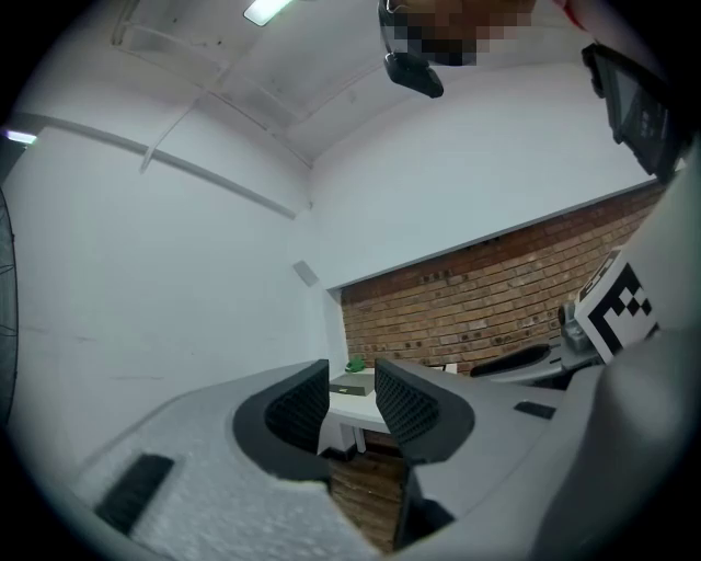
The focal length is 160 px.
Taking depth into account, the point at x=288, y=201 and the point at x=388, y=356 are 1.552 m apart.
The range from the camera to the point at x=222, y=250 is 0.874 m.
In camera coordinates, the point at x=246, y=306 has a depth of 0.917 m.
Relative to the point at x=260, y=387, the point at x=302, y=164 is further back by 1.649 m.
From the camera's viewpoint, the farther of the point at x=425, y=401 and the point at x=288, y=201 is the point at x=288, y=201.
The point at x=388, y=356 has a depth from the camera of 1.099 m.
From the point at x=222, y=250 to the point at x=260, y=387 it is 1.128 m.
